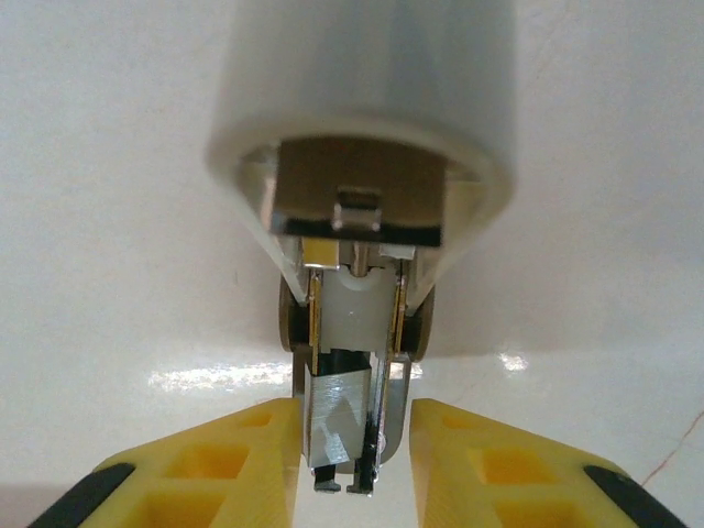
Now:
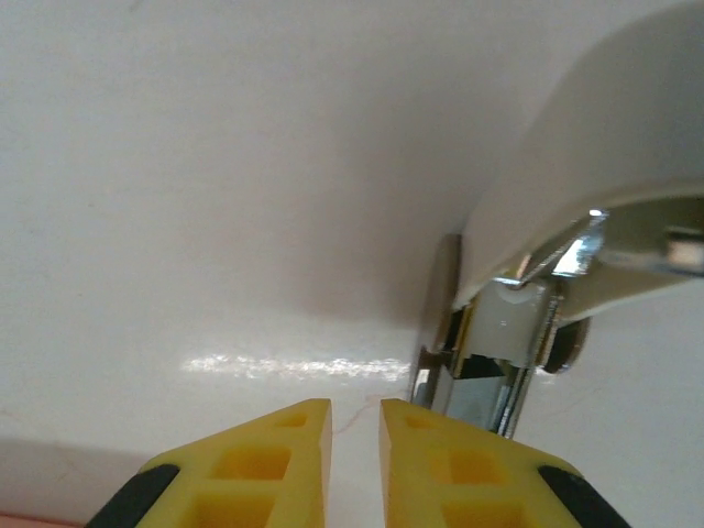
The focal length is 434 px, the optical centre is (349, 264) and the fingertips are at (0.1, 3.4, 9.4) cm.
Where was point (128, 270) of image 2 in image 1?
out of view
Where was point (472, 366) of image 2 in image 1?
[334, 361]
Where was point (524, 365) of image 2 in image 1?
[384, 355]
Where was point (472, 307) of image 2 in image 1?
[315, 299]
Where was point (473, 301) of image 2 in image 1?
[313, 292]
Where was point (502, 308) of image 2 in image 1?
[347, 297]
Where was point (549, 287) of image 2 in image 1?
[394, 271]
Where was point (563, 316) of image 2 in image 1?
[407, 299]
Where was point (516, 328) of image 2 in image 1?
[367, 316]
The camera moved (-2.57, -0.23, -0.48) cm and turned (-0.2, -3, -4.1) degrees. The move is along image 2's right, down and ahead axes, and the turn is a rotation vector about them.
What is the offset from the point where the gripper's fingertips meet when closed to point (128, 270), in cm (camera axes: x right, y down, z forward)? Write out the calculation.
Same point in image 1: out of view, so can't triangulate
Estimated depth ≈ 11.5 cm
Right of the camera = (x - centre x) · depth / focal length = (128 - 349) · 11.5 / 434 = -5.9 cm
Down from the camera = (y - centre y) · depth / focal length = (270 - 264) · 11.5 / 434 = 0.2 cm
From the fingertips = (right, down, depth) - fingertips = (-5.9, 0.2, 11.5) - (0.1, 3.4, 9.4) = (-6.0, -3.2, 2.1) cm
Would the fingertips close on that exact spot? no
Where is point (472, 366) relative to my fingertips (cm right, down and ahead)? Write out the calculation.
Same point in image 1: (334, 361)
Lens distortion: small
Corrected for the turn = (334, 361) rotated by (0.2, 3, 4.1) degrees = (350, 359)
Disparity in x = 350 - 472 = -122 px
Pixels from centre = 350 - 349 = 1 px
Depth = (focal length · move right - pixels from centre · move ahead) / disparity = (434 · (-2.57) - 1 · (-0.48)) / (-122) = (-1115.38 - (-0.48)) / (-122) = -1114.9 / (-122) = 9.1 cm
Right of the camera = (x - centre x) · depth / focal length = (472 - 349) · 9.1 / 434 = 2.6 cm
Down from the camera = (y - centre y) · depth / focal length = (366 - 264) · 9.1 / 434 = 2.1 cm
From the fingertips = (right, down, depth) - fingertips = (2.6, 2.1, 9.1) - (0.1, 3.4, 9.4) = (2.5, -1.3, -0.3) cm
Would the fingertips close on that exact spot? maybe
